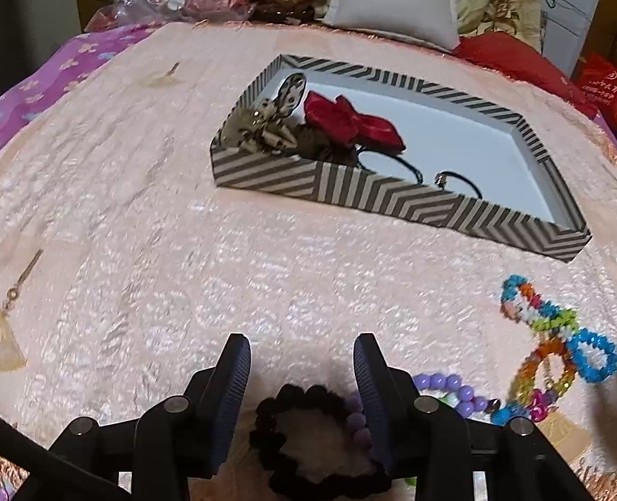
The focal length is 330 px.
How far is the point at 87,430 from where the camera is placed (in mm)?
58

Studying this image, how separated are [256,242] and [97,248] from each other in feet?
0.382

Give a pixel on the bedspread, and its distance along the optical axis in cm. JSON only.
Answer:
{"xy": [116, 231], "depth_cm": 21.0}

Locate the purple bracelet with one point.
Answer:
(452, 390)

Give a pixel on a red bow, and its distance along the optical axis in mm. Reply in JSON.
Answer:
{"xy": [351, 114], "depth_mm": 271}

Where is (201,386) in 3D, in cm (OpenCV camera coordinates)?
(-3.1, 3.9, 8.5)

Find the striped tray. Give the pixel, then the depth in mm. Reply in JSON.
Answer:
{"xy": [356, 191], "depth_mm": 227}

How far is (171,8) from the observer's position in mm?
685

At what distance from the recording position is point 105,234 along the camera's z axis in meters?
0.207

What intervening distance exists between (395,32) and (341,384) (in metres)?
0.939

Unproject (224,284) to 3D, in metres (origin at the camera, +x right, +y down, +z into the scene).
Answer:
(-0.050, 0.021, 0.193)

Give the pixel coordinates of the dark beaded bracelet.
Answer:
(318, 445)

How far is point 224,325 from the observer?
6.95 inches

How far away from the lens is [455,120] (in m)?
0.363

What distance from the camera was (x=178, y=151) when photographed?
0.896ft

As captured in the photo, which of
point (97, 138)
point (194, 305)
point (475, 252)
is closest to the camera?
point (194, 305)

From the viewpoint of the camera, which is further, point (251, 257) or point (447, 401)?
point (251, 257)

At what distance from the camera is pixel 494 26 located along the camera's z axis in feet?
2.576

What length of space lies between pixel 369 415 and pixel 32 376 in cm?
19.4

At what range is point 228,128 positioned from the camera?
0.801 ft

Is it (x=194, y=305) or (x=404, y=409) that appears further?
(x=194, y=305)

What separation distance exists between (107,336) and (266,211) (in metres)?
0.138
